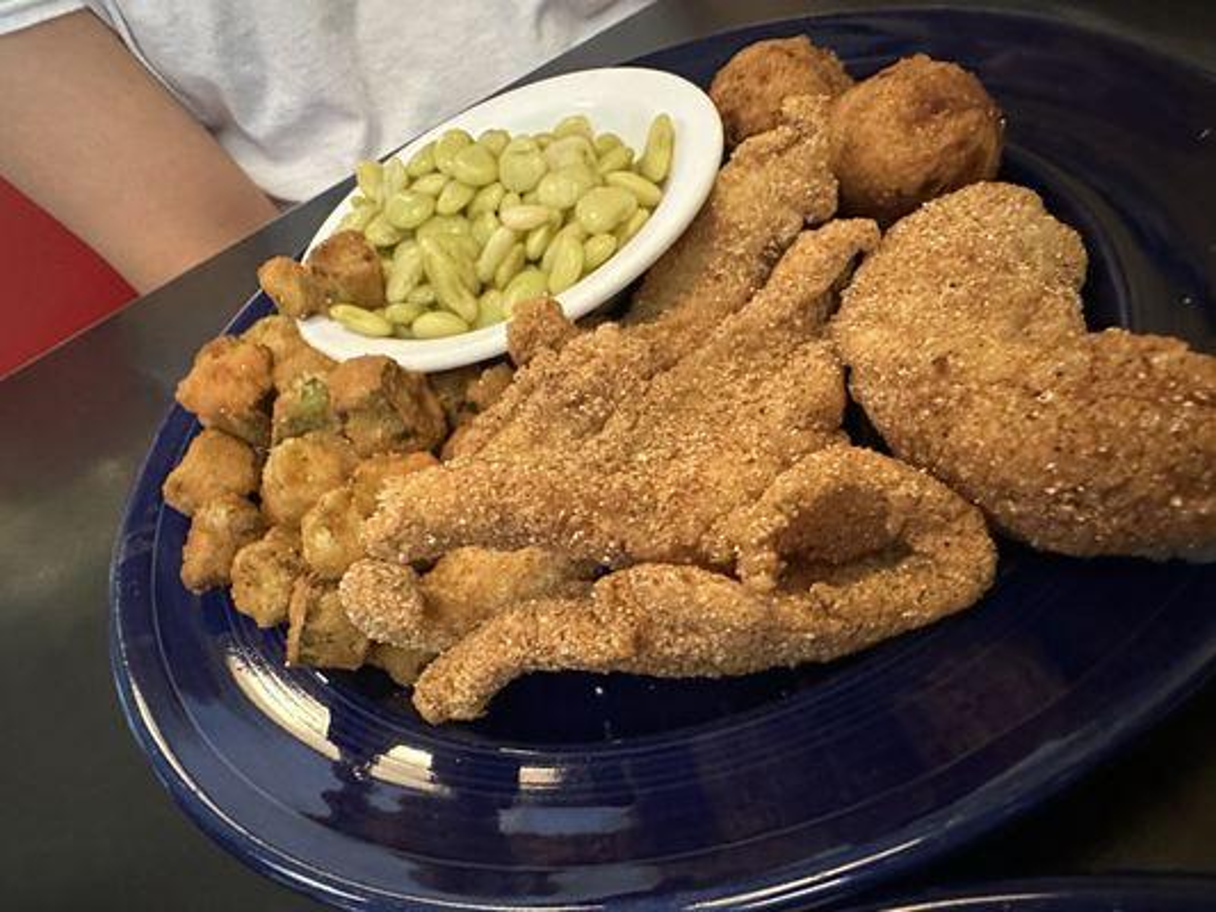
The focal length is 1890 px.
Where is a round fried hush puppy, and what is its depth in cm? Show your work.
Pixel: (911, 137)
Edge pixels: (836, 176), (988, 96)
Span in pixels = √((988 − 836)² + (176 − 96)²) = 172 px
Physical span ≈ 4.4 cm
Distance = focal length × physical span / span in pixels = 1890 × 4.4 / 172 = 48.3 cm
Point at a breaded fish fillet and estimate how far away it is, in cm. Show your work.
Pixel: (742, 621)
Edge pixels: (414, 698), (984, 525)
Span in pixels = √((984 − 414)² + (698 − 525)²) = 596 px
Physical span ≈ 13.4 cm
Distance = focal length × physical span / span in pixels = 1890 × 13.4 / 596 = 42.5 cm
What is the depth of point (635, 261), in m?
0.499
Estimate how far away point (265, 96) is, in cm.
71.2
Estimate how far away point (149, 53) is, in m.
0.698
